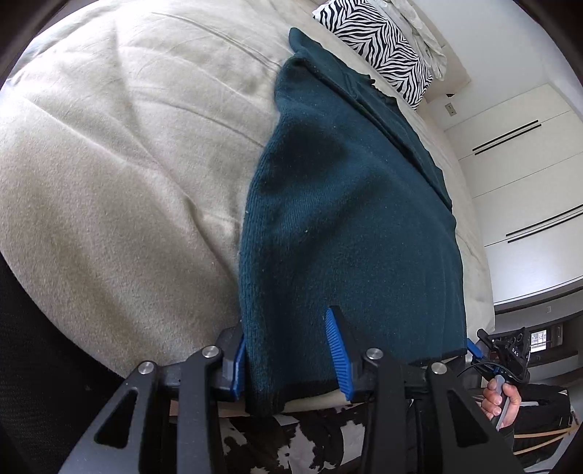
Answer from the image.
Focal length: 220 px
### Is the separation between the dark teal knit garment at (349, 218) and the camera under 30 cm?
yep

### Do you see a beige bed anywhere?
yep

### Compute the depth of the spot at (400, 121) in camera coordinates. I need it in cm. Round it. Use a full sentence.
The depth at the spot at (400, 121) is 37 cm.

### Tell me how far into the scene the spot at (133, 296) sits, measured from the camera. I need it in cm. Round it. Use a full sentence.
In this image, the depth of the spot at (133, 296) is roughly 8 cm.

